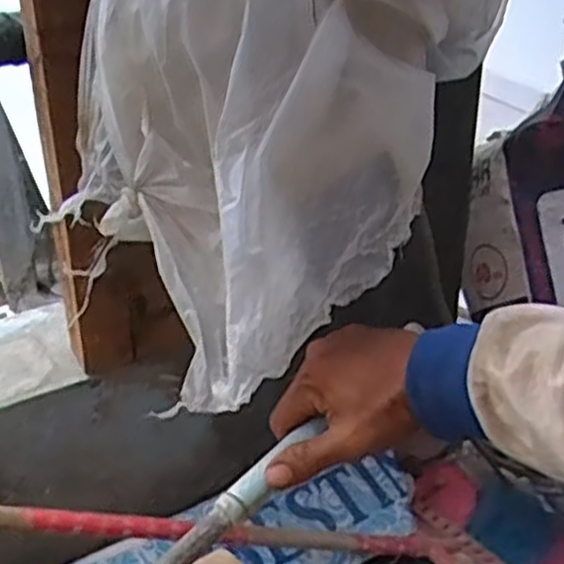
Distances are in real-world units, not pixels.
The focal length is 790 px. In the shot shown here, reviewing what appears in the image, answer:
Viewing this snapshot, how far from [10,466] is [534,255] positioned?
57.6cm

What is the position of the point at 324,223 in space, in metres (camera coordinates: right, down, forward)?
(0.029, -0.040, 0.529)

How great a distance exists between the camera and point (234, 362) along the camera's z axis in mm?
512

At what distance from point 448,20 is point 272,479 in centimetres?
34.9

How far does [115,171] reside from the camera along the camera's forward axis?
572 mm

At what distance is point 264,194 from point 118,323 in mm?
315

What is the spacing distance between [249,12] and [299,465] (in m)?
0.292

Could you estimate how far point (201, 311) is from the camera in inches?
21.55

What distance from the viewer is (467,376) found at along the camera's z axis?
48.6cm

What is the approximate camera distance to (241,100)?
49.4 centimetres

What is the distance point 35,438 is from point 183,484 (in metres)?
0.203

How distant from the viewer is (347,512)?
905 millimetres

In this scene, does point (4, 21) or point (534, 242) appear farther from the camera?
point (534, 242)

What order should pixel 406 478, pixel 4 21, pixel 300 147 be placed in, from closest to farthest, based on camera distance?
pixel 300 147, pixel 4 21, pixel 406 478

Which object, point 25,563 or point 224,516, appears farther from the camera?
point 25,563

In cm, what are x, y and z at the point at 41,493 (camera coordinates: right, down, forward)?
(-24.0, 21.0, 79.4)

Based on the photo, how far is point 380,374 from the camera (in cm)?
52.5

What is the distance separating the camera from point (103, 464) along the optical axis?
2.682 ft

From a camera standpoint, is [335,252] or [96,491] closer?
[335,252]

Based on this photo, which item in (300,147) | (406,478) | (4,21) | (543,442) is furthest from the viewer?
(406,478)

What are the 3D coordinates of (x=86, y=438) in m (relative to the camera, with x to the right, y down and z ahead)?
(-0.196, 0.155, 0.793)

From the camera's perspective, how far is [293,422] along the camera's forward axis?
0.552 m

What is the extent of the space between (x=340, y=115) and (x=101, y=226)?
19.3cm
